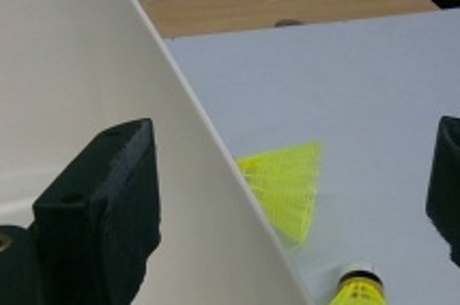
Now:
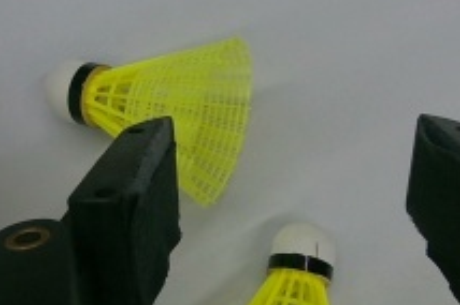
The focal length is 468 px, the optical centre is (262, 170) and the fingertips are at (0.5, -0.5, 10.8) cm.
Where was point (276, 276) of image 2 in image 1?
[346, 286]
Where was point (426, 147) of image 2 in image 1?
[450, 148]
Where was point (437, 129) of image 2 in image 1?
out of view
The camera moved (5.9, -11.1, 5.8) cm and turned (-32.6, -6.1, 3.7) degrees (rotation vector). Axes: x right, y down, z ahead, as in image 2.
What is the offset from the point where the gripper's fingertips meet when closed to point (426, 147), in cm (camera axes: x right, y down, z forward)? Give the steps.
In image 1: (450, 148)
Lens distortion: small
With the camera's turn undone = (450, 148) rotated by (32.6, 6.1, -3.7) degrees = (554, -193)
Parallax in y = -193 - 147 = -340 px
Pixels from centre = -193 - 170 = -363 px
Depth = (focal length × move down - pixels from centre × move ahead) / parallax = (468 × (-11.1) - (-363) × 5.8) / (-340) = (-5194.8 - (-2105.4)) / (-340) = -3089.4 / (-340) = 9.1 cm
Right of the camera = (x - centre x) × depth / focal length = (426 - 262) × 9.1 / 468 = 3.2 cm
Down from the camera = (y - centre y) × depth / focal length = (147 - 170) × 9.1 / 468 = -0.4 cm
From the fingertips = (right, down, depth) - fingertips = (3.2, -0.4, 9.1) - (0.5, -0.5, 10.8) = (2.7, 0.1, -1.7) cm
Between the fingers? maybe
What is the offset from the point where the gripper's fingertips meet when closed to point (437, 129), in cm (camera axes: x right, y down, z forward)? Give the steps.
In image 1: out of view, so can't triangulate
Depth ≈ 9.9 cm
Right of the camera = (x - centre x) × depth / focal length = (437 - 262) × 9.9 / 468 = 3.7 cm
Down from the camera = (y - centre y) × depth / focal length = (129 - 170) × 9.9 / 468 = -0.9 cm
From the fingertips = (right, down, depth) - fingertips = (3.7, -0.9, 9.9) - (0.5, -0.5, 10.8) = (3.2, -0.4, -0.9) cm
Between the fingers? maybe
